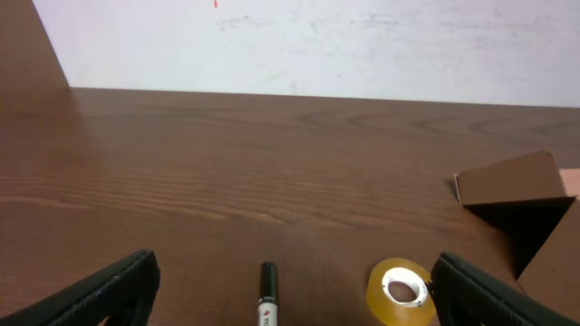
If this photo were rotated a full 360 degrees, would the tape roll @ (395, 312) end up to the right or left of the black marker @ (268, 275)?
right
With col = 1 - int(2 * x / width), which index would the tape roll @ (395, 312) get, column 0 or column 1?
column 0
Were the box @ (517, 191) exchanged with an item placed at the very middle of the picture, in which direction, left or right, would the item be carried?
right
Viewed in portrait after an anticlockwise quarter-turn, does the box @ (517, 191) lie toward the bottom or top?
top
